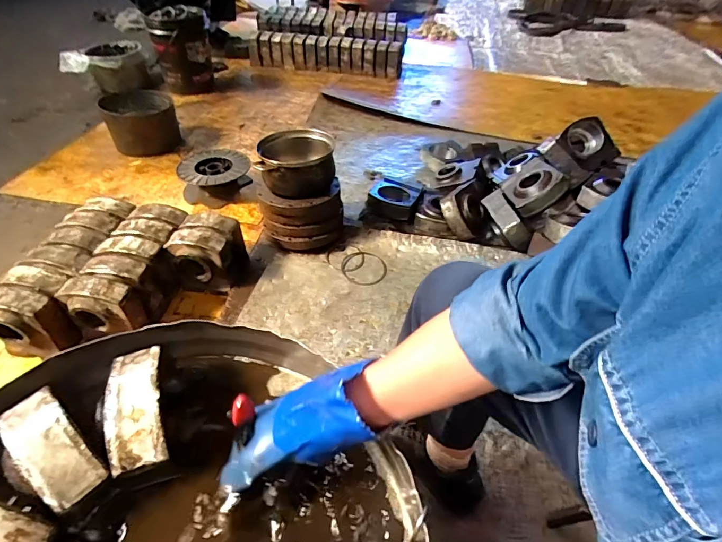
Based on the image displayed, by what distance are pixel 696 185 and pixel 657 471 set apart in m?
0.16

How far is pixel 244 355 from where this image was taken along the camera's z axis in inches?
25.23

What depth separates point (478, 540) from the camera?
2.437 feet

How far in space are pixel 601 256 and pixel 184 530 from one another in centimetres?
52.7

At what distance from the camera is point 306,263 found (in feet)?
3.95

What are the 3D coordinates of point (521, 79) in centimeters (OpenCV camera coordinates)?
(89.6, -106.8, 227.1)

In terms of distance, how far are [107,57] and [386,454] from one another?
8.575 ft

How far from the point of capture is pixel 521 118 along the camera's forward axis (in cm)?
207.2

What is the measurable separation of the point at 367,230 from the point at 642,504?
3.749 ft

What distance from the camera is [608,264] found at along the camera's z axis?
26.0 cm

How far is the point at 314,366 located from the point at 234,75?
7.359ft

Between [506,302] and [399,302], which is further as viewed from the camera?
[399,302]

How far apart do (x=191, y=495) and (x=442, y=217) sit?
1067mm

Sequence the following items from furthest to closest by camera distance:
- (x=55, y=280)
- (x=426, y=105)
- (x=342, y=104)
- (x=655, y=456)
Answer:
(x=426, y=105)
(x=342, y=104)
(x=55, y=280)
(x=655, y=456)

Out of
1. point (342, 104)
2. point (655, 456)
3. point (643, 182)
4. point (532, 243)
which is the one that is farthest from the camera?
point (342, 104)

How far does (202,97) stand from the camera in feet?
6.68

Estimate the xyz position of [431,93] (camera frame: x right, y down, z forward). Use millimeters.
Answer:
(389, -985, 2262)

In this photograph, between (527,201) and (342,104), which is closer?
(527,201)

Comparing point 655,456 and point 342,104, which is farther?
point 342,104

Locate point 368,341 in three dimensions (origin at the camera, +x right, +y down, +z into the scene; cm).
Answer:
(1.9, 18.2, 105.7)

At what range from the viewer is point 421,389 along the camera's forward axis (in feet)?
1.28

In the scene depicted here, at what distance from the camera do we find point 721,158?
0.22 metres

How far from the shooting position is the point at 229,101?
205.6 centimetres
